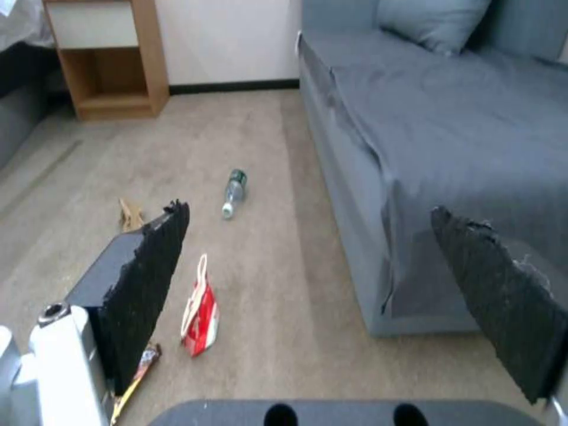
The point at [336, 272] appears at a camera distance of 0.777 meters.
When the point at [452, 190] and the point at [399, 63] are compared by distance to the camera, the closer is the point at [452, 190].
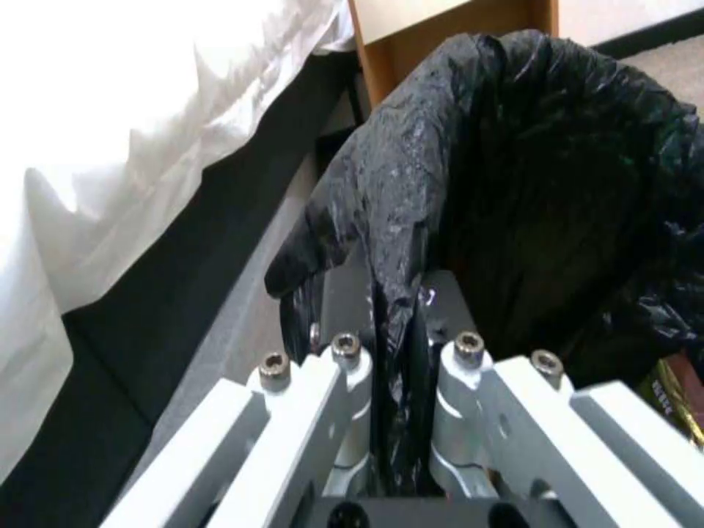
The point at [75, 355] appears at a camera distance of 0.277 meters.
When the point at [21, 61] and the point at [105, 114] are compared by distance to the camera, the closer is the point at [21, 61].
